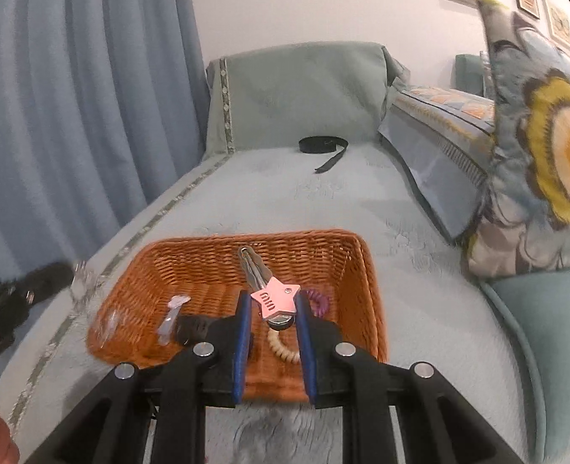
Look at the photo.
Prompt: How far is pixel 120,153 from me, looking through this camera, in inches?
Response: 25.0 inches.

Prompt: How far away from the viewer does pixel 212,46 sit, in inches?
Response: 39.6 inches.

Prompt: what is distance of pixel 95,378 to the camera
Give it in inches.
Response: 8.4 inches.

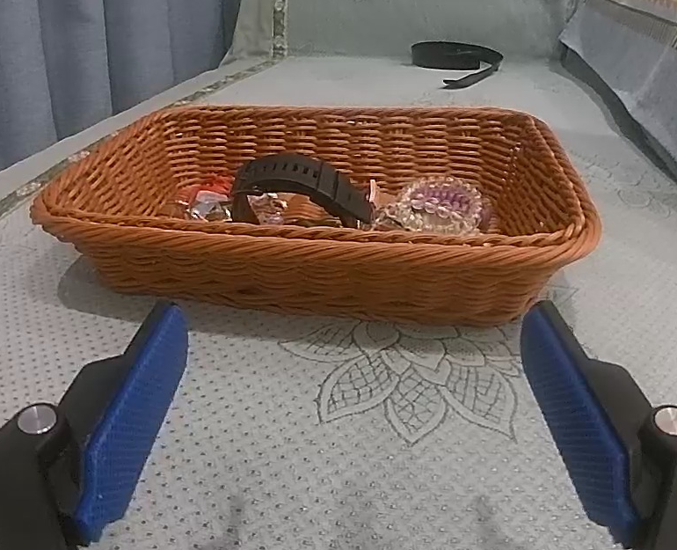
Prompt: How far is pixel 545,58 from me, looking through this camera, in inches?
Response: 39.8 inches.

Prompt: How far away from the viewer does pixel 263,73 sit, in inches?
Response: 35.8 inches.

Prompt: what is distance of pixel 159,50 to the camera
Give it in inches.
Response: 35.7 inches.

